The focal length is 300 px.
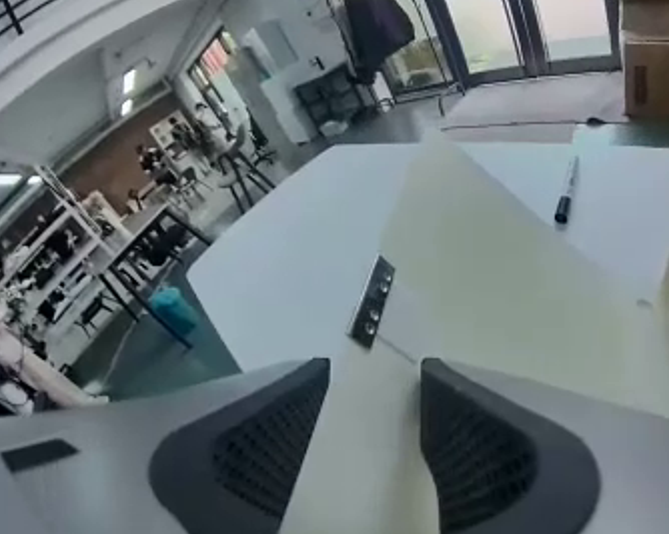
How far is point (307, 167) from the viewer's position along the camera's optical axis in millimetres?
910

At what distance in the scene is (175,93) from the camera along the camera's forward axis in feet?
17.664

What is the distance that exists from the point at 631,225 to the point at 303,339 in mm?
433

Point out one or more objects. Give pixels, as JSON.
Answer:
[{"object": "small dark latch", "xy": [373, 301]}]

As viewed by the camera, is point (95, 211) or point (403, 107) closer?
point (95, 211)

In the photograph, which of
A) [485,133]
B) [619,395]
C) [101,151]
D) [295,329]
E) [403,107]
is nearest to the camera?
[619,395]

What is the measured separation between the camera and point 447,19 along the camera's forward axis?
2.092 m

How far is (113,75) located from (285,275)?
5.262 meters

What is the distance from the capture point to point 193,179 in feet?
17.662

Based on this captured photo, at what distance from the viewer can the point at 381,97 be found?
3.134m

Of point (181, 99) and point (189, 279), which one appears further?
point (181, 99)

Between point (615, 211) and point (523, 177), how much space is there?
0.507 feet

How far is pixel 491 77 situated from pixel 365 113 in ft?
5.117

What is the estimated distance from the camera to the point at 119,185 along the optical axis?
208.33 inches

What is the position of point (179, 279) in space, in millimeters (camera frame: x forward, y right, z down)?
(2902, -1519, 144)

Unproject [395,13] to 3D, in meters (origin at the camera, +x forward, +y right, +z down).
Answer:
(2.137, 0.494, -2.294)

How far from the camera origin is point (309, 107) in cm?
354.7

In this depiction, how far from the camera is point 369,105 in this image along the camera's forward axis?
10.683 ft
